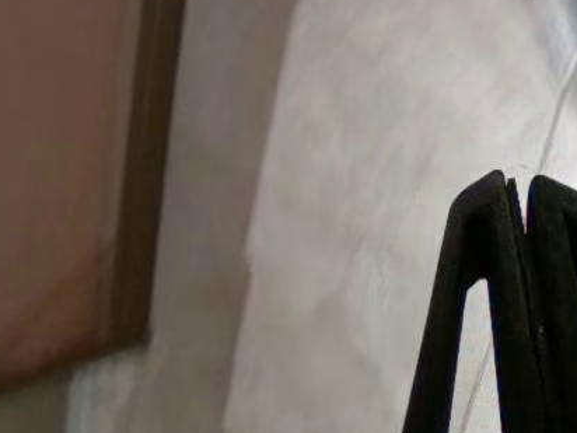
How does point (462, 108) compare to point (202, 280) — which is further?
point (202, 280)

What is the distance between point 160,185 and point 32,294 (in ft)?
0.40

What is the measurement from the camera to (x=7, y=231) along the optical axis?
67.6cm

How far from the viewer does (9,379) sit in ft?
2.32

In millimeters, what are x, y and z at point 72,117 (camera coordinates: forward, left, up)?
(671, 145, 68)

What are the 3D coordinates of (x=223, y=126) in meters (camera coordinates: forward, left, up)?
(0.671, 0.043, 0.064)

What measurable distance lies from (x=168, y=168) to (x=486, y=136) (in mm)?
290

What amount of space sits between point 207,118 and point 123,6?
0.09 metres

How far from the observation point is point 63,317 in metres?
0.73

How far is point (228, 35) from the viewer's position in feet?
2.13

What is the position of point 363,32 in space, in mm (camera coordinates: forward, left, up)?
(565, -48, 113)

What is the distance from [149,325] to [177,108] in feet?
0.61

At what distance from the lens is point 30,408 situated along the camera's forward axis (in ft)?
2.71

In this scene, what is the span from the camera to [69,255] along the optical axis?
719 millimetres

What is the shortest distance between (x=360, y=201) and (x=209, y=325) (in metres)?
0.19

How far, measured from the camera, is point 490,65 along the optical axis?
1.653 ft

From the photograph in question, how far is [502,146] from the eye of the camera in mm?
508

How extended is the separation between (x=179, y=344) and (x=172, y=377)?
0.109 feet

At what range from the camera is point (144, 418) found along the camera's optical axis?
31.72 inches
